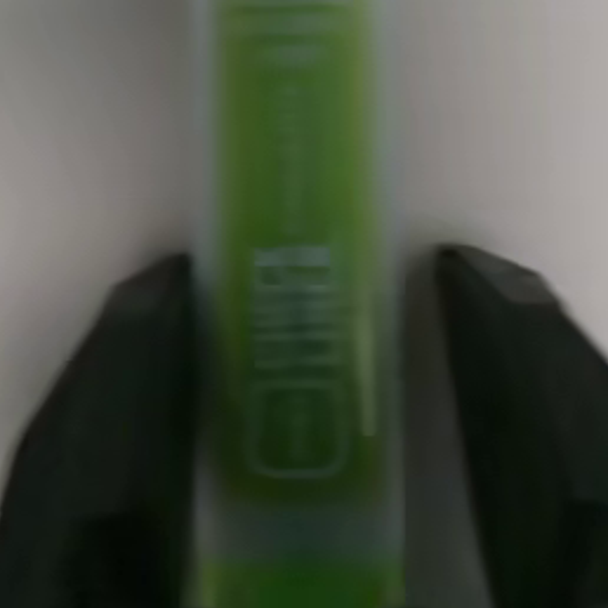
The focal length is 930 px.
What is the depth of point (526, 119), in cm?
11.4
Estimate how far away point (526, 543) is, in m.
0.088
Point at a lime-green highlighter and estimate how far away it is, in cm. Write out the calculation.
Pixel: (298, 529)
Edges: (198, 286), (396, 284)
Size in pixels = √((396 − 198)² + (286 − 284)²) = 198 px
Actual size ≈ 2.2 cm
Depth = focal length × actual size / size in pixels = 930 × 2.2 / 198 = 10.3 cm
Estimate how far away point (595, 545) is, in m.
0.078
